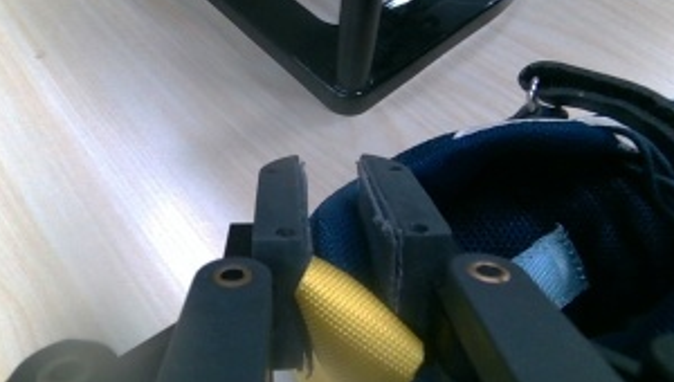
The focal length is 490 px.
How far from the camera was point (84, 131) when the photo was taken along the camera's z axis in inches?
8.53

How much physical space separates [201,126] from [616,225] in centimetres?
16.7

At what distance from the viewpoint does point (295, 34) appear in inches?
9.44

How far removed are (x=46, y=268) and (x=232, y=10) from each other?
154mm

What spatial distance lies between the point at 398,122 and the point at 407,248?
0.160 meters

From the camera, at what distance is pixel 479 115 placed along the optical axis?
0.771 feet

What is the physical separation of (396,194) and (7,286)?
0.171m

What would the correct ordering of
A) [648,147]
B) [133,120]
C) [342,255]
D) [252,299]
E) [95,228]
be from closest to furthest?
[252,299] → [342,255] → [648,147] → [95,228] → [133,120]

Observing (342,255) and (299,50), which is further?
(299,50)

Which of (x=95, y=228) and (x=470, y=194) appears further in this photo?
(x=95, y=228)

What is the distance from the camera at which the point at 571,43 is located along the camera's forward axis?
26.2 centimetres

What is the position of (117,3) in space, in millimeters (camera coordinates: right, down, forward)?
(-123, -106, 259)

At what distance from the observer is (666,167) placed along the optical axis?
11.2 cm

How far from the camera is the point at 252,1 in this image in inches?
9.86

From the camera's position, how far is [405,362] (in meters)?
0.076

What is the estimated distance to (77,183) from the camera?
204mm

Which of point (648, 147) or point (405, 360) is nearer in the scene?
point (405, 360)

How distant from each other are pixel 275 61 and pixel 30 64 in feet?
0.418

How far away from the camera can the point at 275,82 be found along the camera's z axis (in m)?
0.238

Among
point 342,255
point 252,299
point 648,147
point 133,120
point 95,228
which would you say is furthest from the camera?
point 133,120

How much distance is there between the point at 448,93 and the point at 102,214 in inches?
6.62

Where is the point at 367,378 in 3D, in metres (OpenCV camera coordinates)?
(0.005, 0.029, 0.078)

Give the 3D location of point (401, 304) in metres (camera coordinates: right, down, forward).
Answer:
(0.010, 0.018, 0.080)
